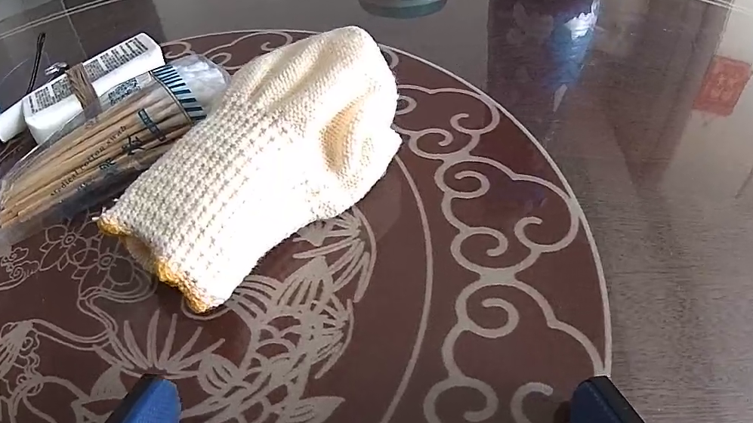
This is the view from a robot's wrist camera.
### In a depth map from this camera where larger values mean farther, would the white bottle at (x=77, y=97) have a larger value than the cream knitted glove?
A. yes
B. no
A

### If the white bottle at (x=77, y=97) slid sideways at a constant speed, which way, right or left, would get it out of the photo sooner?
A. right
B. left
B

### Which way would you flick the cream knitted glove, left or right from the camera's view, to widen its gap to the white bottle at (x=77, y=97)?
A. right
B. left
A

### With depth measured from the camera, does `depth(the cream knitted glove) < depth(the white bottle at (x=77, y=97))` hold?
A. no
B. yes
B

